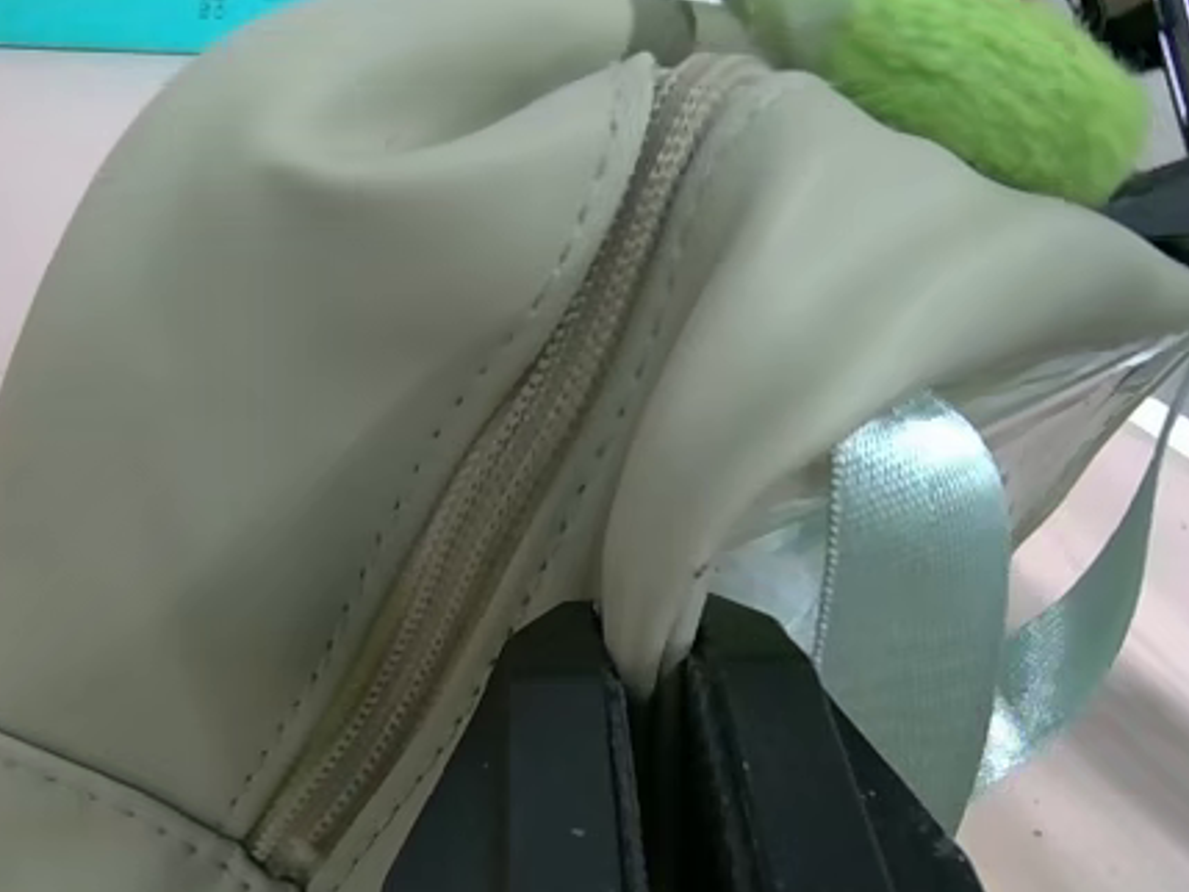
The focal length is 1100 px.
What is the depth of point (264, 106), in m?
0.099
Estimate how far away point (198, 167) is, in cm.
10.0
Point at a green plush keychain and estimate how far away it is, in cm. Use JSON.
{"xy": [960, 62], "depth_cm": 11.8}
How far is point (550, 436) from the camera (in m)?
0.100
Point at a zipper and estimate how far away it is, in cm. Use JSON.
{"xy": [467, 544], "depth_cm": 10.3}
